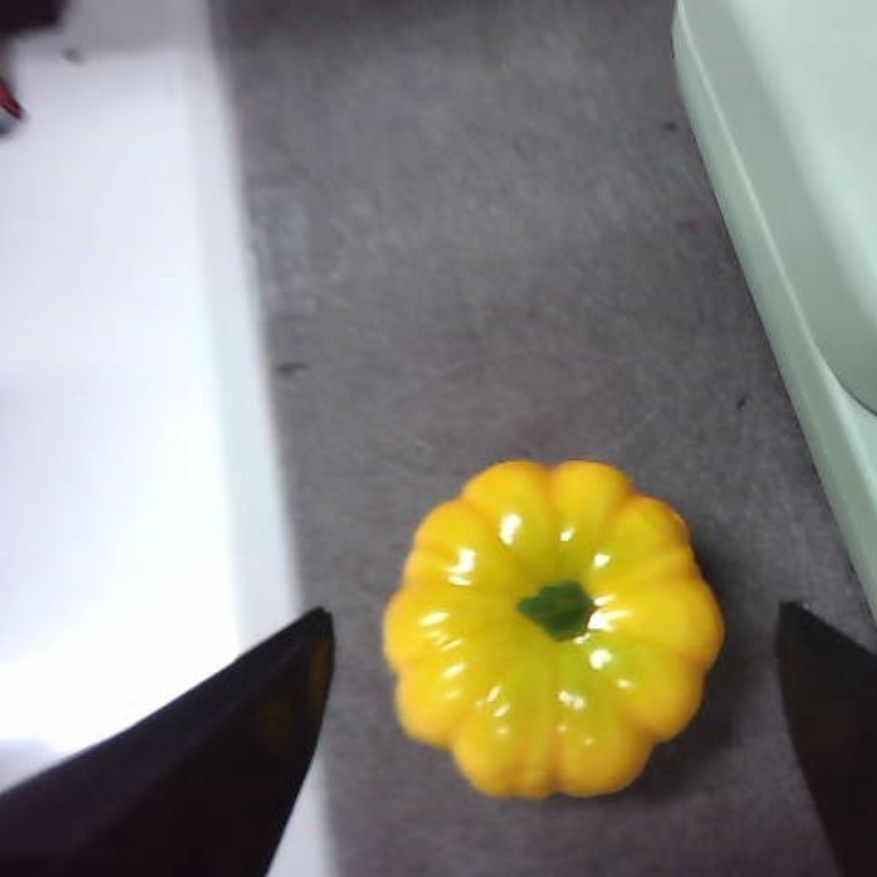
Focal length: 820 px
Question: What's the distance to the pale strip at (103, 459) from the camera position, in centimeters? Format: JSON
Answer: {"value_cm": 25.2}

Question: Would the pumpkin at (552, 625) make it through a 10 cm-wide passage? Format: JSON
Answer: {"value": true}

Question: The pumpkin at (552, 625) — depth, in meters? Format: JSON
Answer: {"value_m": 0.182}

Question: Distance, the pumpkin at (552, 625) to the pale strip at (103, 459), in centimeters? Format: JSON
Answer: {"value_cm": 15.8}

